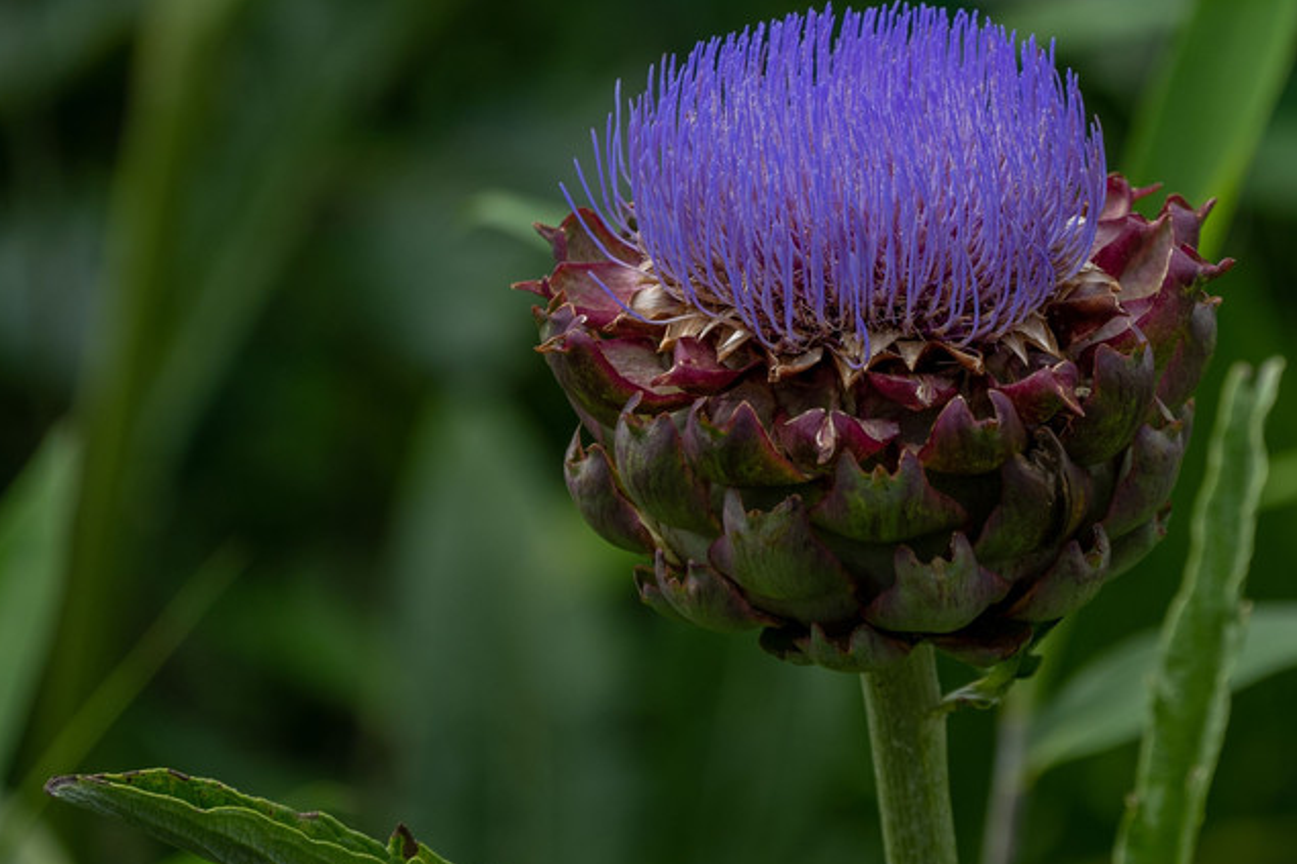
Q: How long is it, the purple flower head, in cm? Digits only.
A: 7.3
